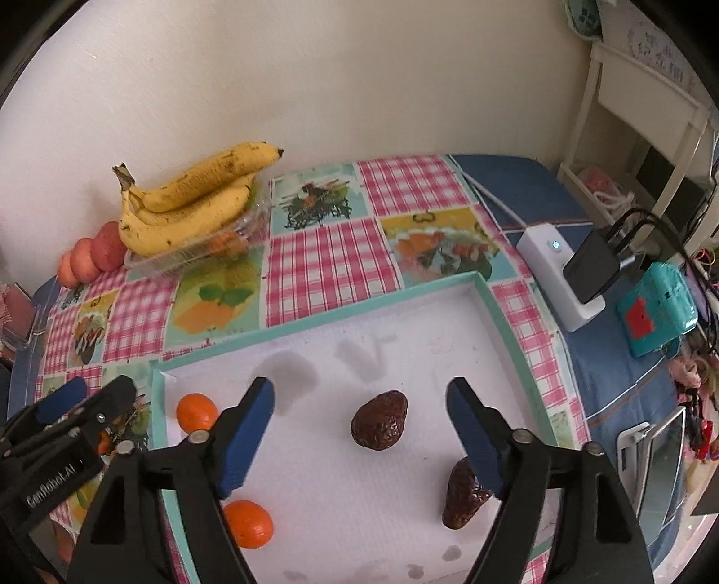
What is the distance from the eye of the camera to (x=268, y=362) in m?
0.214

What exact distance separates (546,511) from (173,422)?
1.060 feet

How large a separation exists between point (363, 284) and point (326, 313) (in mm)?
56

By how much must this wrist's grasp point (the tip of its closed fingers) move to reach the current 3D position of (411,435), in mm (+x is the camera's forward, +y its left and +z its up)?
(51, -37, -54)

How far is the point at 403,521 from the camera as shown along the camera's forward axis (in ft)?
0.493

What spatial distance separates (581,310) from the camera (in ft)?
0.635

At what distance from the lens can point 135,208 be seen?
22.8 centimetres

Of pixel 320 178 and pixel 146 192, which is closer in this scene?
pixel 146 192

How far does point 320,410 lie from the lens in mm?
194

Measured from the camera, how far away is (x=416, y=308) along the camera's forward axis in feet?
0.733

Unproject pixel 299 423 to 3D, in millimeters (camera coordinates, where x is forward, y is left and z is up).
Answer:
(190, 44, -85)

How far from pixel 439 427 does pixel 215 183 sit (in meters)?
0.308

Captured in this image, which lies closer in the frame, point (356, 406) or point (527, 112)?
point (356, 406)

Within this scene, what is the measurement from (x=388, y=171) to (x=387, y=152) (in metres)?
0.047

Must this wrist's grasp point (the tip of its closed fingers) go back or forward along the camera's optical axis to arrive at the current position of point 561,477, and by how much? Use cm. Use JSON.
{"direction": "back", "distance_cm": 7.7}

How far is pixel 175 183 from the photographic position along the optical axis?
0.228 meters

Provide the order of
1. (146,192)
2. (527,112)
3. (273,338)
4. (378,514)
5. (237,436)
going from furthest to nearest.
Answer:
(527,112), (146,192), (273,338), (378,514), (237,436)

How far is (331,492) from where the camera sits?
0.165 meters

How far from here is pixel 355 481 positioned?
16.8cm

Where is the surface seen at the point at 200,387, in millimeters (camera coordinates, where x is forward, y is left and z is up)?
(207, 138, -68)

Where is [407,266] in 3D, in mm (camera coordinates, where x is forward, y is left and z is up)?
(249, -45, 39)

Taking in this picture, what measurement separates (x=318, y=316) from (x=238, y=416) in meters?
0.126

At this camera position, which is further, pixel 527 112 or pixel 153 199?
pixel 527 112

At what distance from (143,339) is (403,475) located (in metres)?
0.292

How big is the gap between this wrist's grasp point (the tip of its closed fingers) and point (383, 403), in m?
0.048

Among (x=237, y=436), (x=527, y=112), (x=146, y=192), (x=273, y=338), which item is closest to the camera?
(x=237, y=436)

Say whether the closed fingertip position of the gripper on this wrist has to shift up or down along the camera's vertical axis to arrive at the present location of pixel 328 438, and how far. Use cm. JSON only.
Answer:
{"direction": "down", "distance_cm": 5.7}
